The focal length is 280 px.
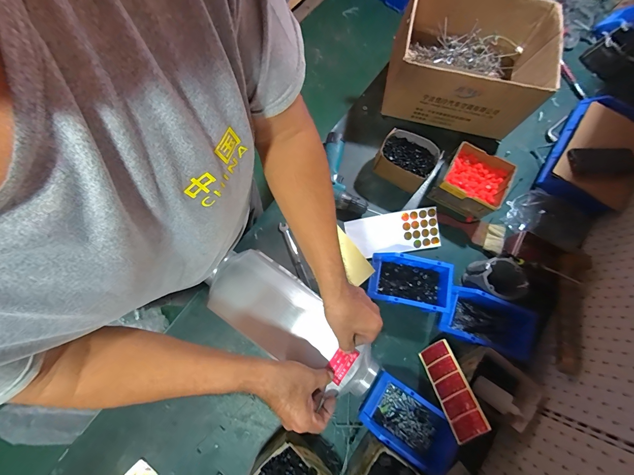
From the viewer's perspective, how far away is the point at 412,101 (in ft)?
2.52

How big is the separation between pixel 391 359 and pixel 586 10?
1.36m

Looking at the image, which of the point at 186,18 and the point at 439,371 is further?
the point at 439,371

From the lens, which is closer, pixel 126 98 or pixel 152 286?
pixel 126 98

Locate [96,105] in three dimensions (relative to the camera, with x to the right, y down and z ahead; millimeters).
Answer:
(-117, -70, 150)

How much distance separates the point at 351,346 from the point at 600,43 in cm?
119.8

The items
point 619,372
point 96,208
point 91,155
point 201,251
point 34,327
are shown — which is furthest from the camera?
point 619,372

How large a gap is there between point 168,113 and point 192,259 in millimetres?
202

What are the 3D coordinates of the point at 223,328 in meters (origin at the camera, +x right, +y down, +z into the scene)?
(-0.226, 0.221, 0.687)

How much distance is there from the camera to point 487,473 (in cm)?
59.9

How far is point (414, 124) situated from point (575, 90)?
0.54 meters

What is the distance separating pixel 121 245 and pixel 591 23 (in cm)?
151.8

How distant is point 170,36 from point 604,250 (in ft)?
3.14

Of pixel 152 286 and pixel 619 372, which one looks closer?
pixel 152 286

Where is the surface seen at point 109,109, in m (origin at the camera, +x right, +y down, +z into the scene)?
(-0.112, -0.069, 0.153)

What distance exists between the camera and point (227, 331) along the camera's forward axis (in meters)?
0.69

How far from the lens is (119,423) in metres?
0.61

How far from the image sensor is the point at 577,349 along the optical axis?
58.9 centimetres

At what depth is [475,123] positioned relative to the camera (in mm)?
807

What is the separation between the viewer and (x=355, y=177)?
31.24 inches

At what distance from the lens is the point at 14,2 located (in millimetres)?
113

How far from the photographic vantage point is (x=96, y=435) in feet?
2.00

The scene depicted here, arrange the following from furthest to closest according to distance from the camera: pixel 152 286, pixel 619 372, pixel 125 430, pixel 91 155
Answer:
pixel 125 430 > pixel 619 372 > pixel 152 286 > pixel 91 155
